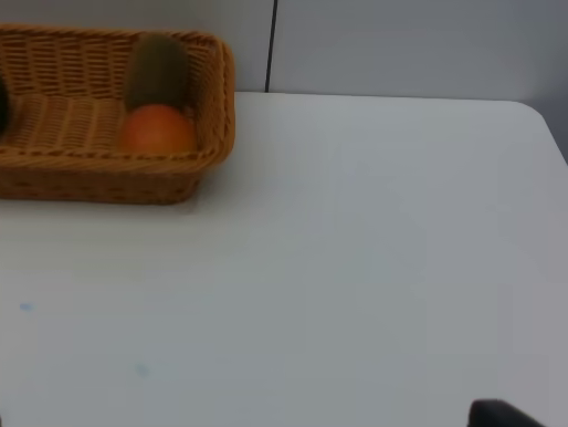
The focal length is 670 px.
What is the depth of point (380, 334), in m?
0.483
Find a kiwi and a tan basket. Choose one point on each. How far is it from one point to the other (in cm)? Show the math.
Kiwi: at (156, 76), depth ≈ 59.9 cm
Tan basket: at (63, 74), depth ≈ 65.5 cm
Difference in the image plane ≈ 9.6 cm
Depth difference = 65.5 - 59.9 = 5.6 cm
Straight-line distance = sqrt(difference in the image plane^2 + depth difference^2) = sqrt(9.6^2 + 5.6^2) = 11.1 cm
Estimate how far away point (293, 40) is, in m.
0.668
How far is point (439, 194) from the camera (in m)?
0.597
